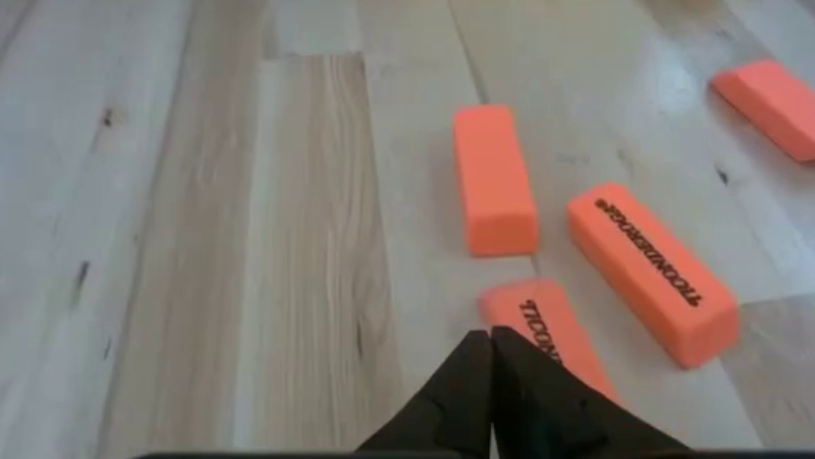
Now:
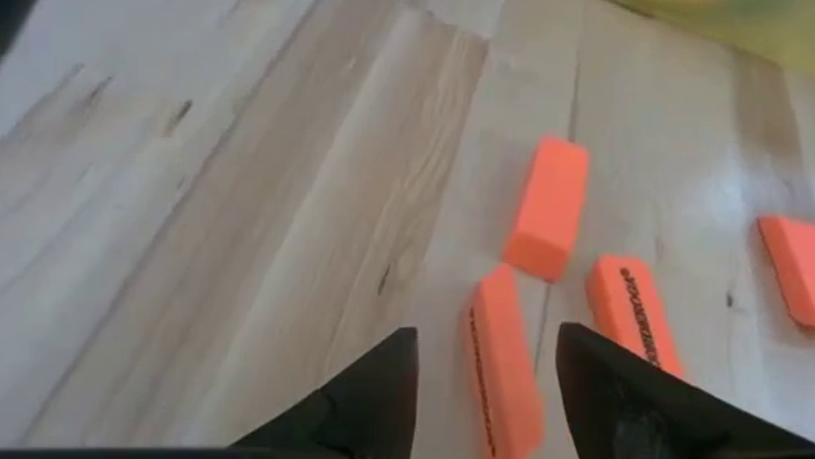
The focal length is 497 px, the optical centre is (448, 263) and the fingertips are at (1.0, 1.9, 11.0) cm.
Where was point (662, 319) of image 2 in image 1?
[663, 230]
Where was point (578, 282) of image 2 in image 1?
[560, 238]
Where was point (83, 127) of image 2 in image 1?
out of view
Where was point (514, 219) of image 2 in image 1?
[463, 209]
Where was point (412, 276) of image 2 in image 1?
[387, 321]
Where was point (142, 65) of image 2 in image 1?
[23, 248]
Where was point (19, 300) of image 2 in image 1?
out of view
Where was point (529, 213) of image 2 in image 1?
[475, 195]
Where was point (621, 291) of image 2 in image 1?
[607, 224]
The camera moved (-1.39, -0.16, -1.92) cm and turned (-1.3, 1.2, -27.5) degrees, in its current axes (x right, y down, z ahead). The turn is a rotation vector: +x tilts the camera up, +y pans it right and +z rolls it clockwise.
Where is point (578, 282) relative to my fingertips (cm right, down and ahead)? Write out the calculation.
In image 1: (560, 238)
Lens distortion: small
Corrected for the turn = (560, 238) rotated by (1.3, -1.2, 27.5) degrees = (551, 279)
Shift in x = 551 - 578 = -27 px
Pixels from centre = 551 - 448 = 103 px
Depth = (focal length * move right - pixels from centre * move ahead) / shift = (497 * (-1.39) - 103 * (-1.92)) / (-27) = (-690.83 - (-197.76)) / (-27) = -493.07 / (-27) = 18.3 cm
Right of the camera = (x - centre x) * depth / focal length = (578 - 448) * 18.3 / 497 = 4.8 cm
Down from the camera = (y - centre y) * depth / focal length = (282 - 263) * 18.3 / 497 = 0.7 cm
Offset = (right, down, depth) - fingertips = (4.8, 0.7, 18.3) - (1.0, 1.9, 11.0) = (3.8, -1.2, 7.3) cm
Would closing now pinch that exact spot? no
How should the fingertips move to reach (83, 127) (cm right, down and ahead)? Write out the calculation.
In image 1: out of view, so can't triangulate
Depth ≈ 15.7 cm
Right of the camera ≈ -11.7 cm
Down from the camera ≈ -4.3 cm
Offset = (right, down, depth) - fingertips = (-11.7, -4.3, 15.7) - (1.0, 1.9, 11.0) = (-12.7, -6.2, 4.7) cm
Would closing now pinch that exact spot? no
